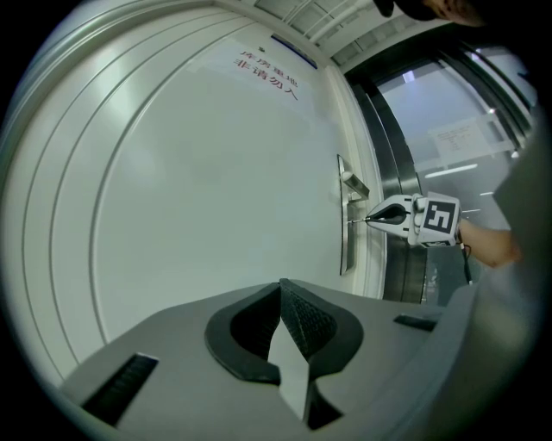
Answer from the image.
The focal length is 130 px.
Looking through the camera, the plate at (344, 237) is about twelve inches away.
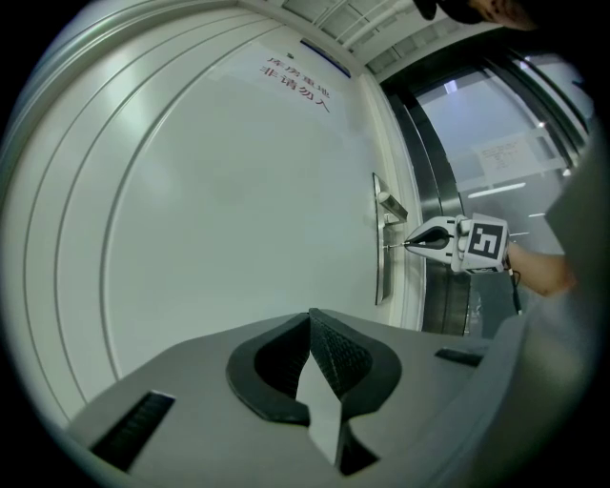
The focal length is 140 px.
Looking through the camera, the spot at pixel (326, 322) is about three inches away.
